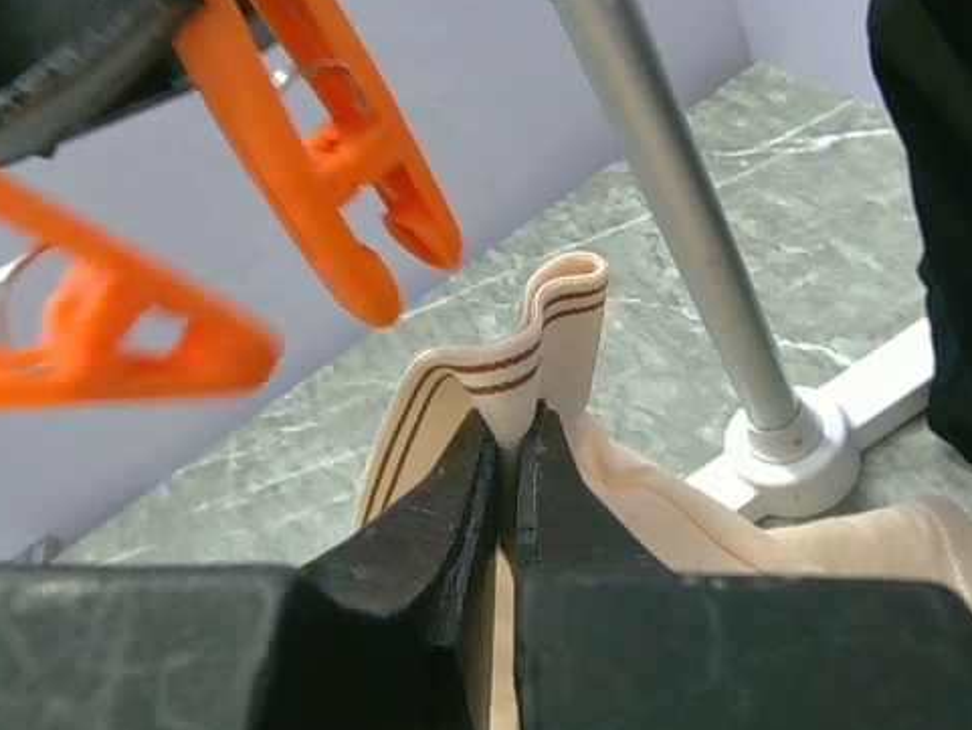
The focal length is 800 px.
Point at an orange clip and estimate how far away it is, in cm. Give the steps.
Pixel: (362, 146)
Endpoints: (217, 119), (355, 35)
Apparent span = sqrt((355 - 217)^2 + (119 - 35)^2) = 162 px
Real span: about 2.1 cm
Distance = focal length * real span / apparent span = 800 * 2.1 / 162 = 10.4 cm
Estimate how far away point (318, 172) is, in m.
0.10
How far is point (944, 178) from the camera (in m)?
0.23
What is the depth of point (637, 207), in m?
0.58
